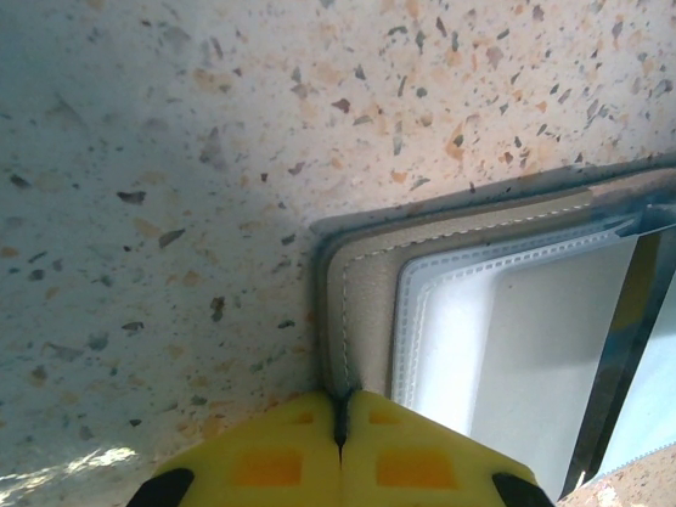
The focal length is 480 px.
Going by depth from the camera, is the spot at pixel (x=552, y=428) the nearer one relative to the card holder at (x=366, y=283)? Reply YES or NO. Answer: NO
